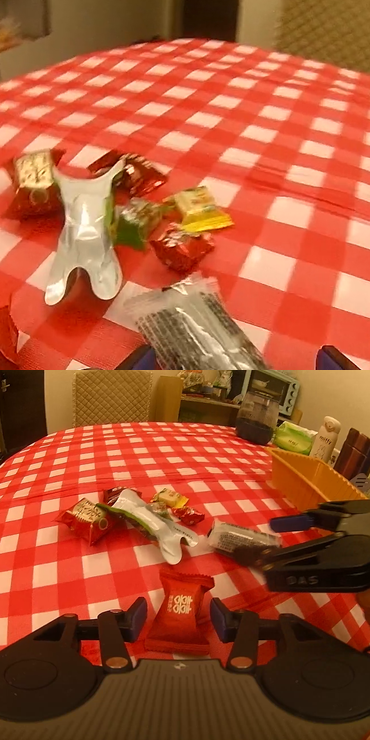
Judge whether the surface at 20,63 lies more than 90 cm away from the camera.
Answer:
yes
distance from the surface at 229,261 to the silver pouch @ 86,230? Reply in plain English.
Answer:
The straight-line distance between the surface at 229,261 and the silver pouch @ 86,230 is 8.2 cm.
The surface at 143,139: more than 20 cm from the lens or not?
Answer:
yes
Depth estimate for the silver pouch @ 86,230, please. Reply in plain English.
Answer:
The depth of the silver pouch @ 86,230 is 21.1 cm.
